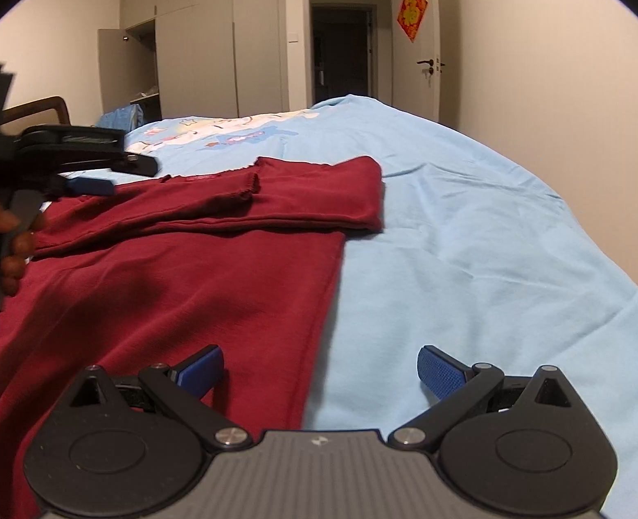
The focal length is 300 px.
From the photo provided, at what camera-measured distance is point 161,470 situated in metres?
0.040

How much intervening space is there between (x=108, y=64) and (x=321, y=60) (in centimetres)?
279.0

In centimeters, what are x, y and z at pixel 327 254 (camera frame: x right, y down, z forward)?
(0.6, -0.4, 23.2)

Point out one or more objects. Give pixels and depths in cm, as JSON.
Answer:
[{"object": "sleeve", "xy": [277, 196], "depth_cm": 30.8}]

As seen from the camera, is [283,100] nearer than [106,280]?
No

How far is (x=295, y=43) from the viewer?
2.303 metres

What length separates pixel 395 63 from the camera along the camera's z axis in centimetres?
235.3

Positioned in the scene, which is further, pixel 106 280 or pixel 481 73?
pixel 481 73

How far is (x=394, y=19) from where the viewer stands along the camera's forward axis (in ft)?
6.939

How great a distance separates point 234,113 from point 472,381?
303.7 cm

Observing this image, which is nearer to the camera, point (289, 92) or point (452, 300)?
point (452, 300)

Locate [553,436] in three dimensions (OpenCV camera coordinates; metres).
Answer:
(0.052, 0.038, 0.043)

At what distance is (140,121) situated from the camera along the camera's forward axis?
2239mm

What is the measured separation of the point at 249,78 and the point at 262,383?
9.746 feet

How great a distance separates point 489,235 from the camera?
0.811 ft

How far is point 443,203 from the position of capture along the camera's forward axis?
31.8cm

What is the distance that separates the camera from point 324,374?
15.5cm

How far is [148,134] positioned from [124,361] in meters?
1.557
